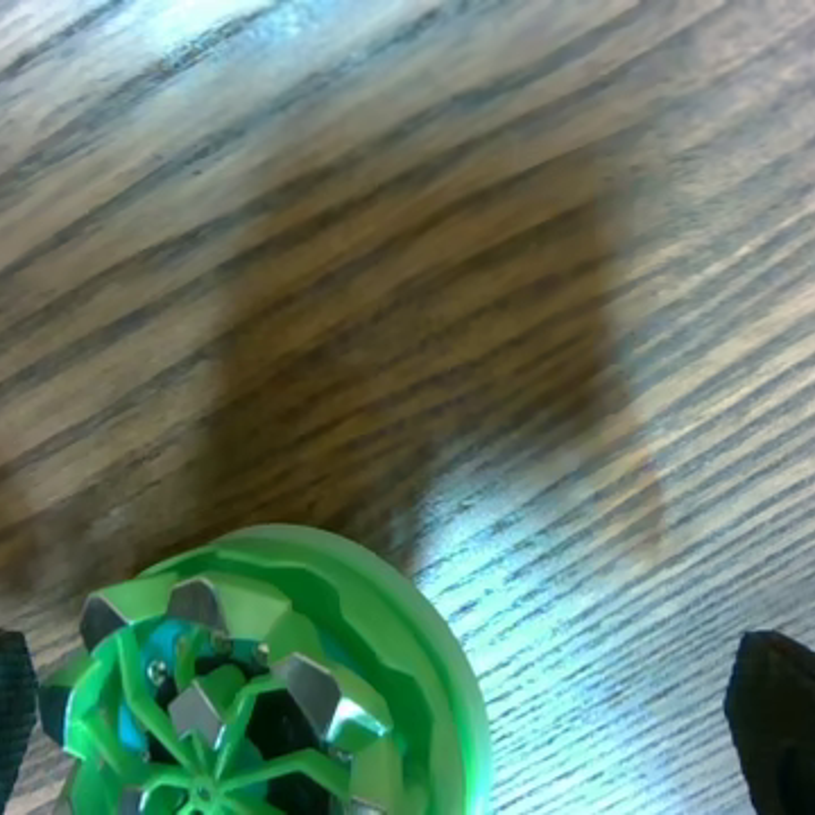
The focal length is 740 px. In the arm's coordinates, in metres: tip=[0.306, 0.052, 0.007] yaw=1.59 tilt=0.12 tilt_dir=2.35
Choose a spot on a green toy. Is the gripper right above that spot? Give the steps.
Green toy: at (268, 691)
Where the gripper would land: (368, 674)
Gap right in the image ≈ -0.011 m
Gap up in the image ≈ 0.011 m, ignoring height (the point only appears below the landing spot because of the viewpoint)
Image right, in the arm's axes = (cos(yaw), sin(yaw)) = (cos(1.59), sin(1.59)) = (-0.019, 1.000)
Image up, in the arm's axes = (-sin(yaw), cos(yaw)) = (-1.000, -0.019)
Move = gap right × image right + gap up × image up = -0.011 × (-0.019, 1.000) + 0.011 × (-1.000, -0.019) = (-0.011, -0.011) m
New position = tip + move = (0.306, 0.052) + (-0.011, -0.011) = (0.295, 0.041) m
Length of the move = √((-0.011)² + (-0.011)²) = 0.016 m
Lined up (within 0.02 m)? 0.016 < 0.02, so yes
